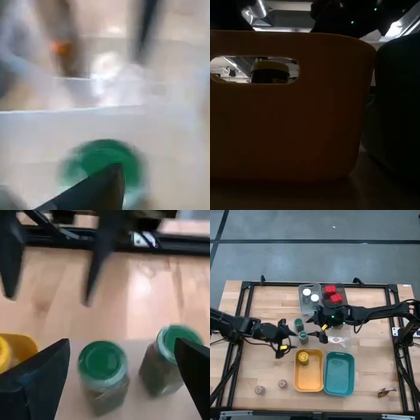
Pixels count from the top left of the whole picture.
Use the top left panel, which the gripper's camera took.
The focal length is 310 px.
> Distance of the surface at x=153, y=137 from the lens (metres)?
0.300 m
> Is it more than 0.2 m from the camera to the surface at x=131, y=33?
yes
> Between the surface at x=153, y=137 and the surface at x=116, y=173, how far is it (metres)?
0.209 m
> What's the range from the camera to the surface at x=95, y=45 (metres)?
0.397 m
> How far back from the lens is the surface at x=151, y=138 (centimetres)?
29.9 cm
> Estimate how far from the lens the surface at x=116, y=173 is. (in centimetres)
9.5 cm
